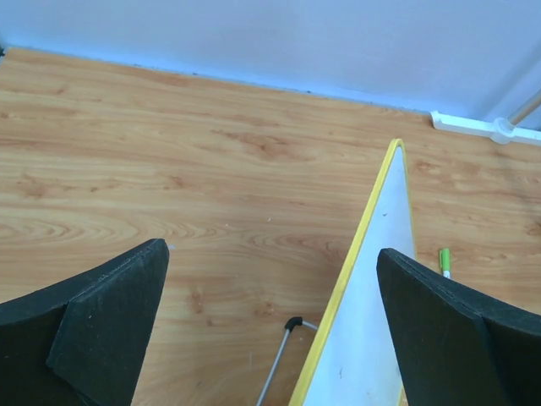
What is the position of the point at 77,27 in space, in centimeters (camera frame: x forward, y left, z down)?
(60.2, 31.9, -29.0)

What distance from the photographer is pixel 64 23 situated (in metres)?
0.593

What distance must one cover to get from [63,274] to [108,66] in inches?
15.03

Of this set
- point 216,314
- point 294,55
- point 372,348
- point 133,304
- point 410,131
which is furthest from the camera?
point 410,131

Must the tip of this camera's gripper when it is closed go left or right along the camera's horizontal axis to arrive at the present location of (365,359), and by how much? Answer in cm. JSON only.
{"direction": "right", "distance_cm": 7.4}

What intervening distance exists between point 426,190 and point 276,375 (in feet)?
1.397

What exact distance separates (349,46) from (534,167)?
49.2cm

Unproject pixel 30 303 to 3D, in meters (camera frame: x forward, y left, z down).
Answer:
(0.082, 0.054, 0.023)

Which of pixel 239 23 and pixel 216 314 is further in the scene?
pixel 239 23

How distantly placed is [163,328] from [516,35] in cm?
78.4

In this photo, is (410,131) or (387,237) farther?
(410,131)

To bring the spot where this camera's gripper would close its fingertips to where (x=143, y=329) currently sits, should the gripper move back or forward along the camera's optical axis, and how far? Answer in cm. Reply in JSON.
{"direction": "back", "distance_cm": 2.5}

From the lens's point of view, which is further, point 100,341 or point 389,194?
point 389,194

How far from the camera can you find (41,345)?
70 mm

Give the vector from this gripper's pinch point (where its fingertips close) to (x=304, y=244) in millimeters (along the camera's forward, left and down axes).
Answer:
(385, -50, 41)

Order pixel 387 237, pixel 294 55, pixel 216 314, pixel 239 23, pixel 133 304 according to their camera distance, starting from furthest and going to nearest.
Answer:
pixel 294 55, pixel 239 23, pixel 216 314, pixel 387 237, pixel 133 304

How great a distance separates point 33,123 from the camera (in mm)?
533

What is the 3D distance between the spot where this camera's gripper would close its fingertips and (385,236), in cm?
18.5

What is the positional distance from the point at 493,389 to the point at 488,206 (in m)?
0.711

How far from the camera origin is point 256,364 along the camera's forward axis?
427 mm

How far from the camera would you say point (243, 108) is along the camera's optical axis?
0.658 meters

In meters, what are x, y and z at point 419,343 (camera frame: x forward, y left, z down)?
(0.103, -0.043, 0.040)

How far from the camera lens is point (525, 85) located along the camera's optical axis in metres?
0.776

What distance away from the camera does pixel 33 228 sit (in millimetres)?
450

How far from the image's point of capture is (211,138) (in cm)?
60.1

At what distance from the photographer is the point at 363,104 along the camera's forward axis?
29.62 inches

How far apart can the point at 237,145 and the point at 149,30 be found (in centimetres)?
24.8
